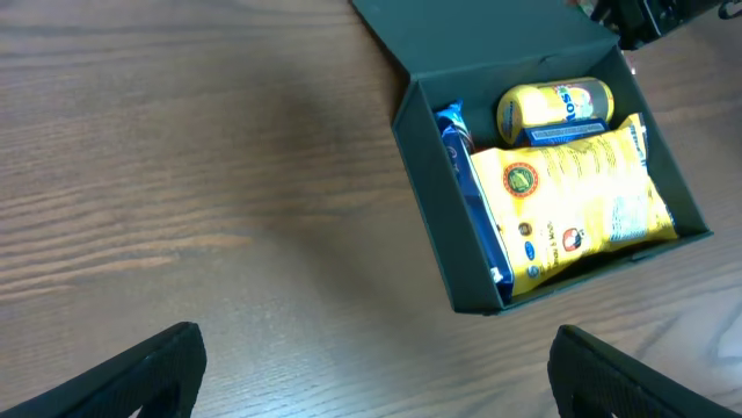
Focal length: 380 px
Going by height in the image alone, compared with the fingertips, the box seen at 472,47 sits higher.
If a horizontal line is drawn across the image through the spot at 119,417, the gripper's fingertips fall above it.
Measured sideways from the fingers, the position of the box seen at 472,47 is 8.3 cm right.
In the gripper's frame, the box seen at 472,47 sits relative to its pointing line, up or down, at 5.6 cm up.
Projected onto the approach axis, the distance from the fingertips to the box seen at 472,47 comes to 27.5 cm.
